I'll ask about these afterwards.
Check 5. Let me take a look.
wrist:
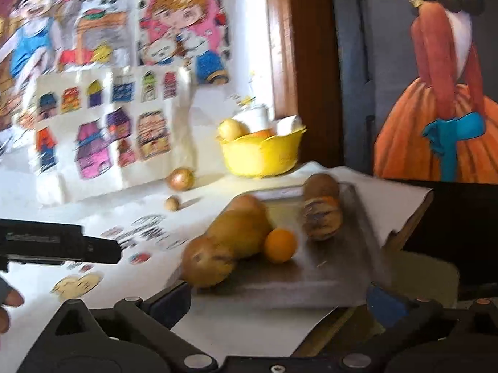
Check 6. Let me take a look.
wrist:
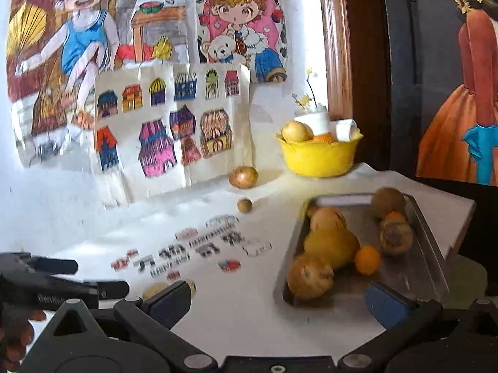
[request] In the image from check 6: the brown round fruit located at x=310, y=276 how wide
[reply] 50 mm
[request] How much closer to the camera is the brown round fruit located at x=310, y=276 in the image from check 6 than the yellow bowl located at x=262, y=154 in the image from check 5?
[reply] 269 mm
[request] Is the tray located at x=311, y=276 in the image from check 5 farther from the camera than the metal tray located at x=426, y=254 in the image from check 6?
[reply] no
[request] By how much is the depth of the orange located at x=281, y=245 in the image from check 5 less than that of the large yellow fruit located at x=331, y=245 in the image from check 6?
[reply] 43 mm
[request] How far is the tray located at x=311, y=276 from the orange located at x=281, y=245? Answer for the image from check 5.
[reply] 44 mm
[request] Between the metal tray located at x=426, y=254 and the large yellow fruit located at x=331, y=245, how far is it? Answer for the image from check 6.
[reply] 135 mm
